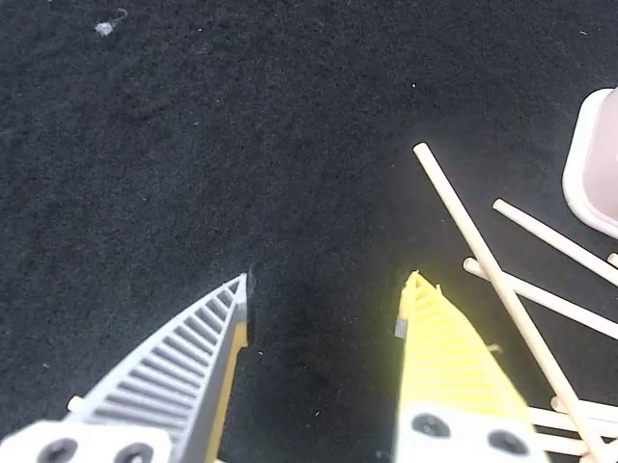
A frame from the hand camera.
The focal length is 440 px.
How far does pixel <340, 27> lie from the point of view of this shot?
about 20.4 cm
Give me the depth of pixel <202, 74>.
about 18.7 cm
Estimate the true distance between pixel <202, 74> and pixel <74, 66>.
about 5.1 cm
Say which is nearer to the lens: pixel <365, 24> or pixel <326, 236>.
pixel <326, 236>
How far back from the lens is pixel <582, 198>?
about 19.0 cm
